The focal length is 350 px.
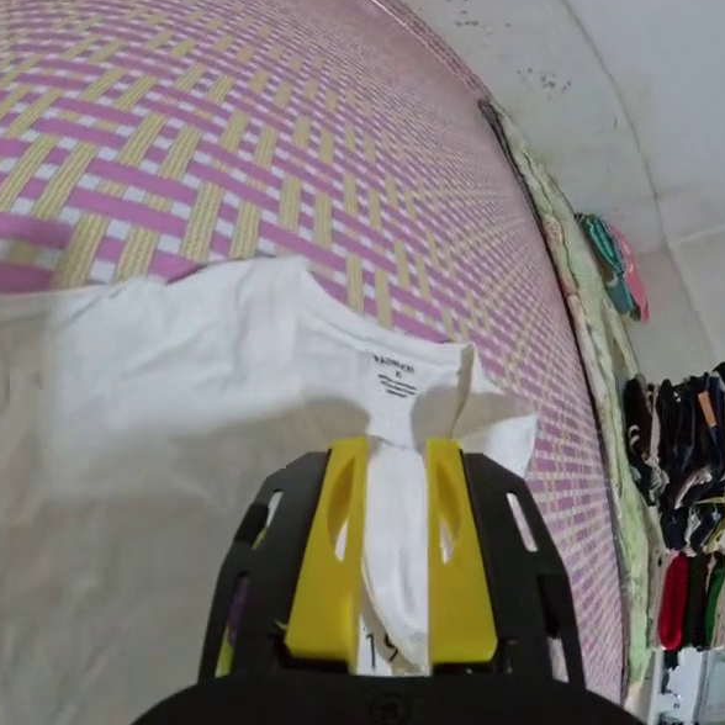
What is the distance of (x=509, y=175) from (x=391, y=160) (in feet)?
3.03

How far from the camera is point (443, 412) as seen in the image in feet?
1.04

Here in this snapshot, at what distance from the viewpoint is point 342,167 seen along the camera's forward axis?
0.36 m

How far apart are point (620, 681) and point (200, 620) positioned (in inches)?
44.23

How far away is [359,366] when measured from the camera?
0.885 ft

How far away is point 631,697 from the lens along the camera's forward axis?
46.5 centimetres

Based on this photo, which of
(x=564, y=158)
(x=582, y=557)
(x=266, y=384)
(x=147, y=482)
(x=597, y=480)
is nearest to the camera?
(x=147, y=482)

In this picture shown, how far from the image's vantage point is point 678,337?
6.442ft

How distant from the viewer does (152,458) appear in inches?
6.04

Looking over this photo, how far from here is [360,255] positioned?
1.082ft

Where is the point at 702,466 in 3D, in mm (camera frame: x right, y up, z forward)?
(1043, -261, 704)

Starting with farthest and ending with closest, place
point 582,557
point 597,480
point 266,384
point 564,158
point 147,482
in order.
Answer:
point 564,158
point 597,480
point 582,557
point 266,384
point 147,482

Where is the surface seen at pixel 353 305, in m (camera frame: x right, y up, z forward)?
(-0.008, 0.048, 0.297)

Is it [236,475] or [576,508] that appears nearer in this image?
[236,475]

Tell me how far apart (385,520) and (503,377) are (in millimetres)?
308

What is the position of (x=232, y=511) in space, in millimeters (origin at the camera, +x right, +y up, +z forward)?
(-72, -76, 169)

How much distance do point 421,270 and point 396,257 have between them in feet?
0.13

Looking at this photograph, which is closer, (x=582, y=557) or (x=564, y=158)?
(x=582, y=557)

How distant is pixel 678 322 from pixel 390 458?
297.5 cm

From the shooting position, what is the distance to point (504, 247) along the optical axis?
69.5cm

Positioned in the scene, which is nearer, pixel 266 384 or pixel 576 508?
pixel 266 384

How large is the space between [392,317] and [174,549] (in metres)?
0.26

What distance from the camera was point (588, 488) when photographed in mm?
611
